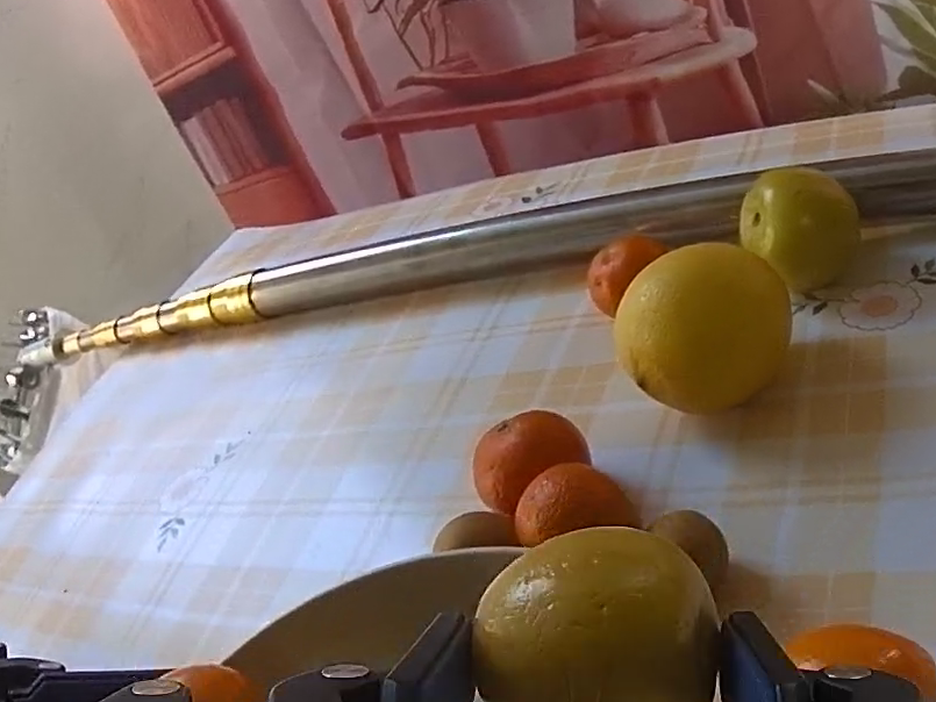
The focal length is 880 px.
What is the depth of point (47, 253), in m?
1.175
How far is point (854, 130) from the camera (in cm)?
42.9
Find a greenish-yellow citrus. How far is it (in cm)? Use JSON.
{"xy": [598, 647], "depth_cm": 11.8}
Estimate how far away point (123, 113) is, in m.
1.128
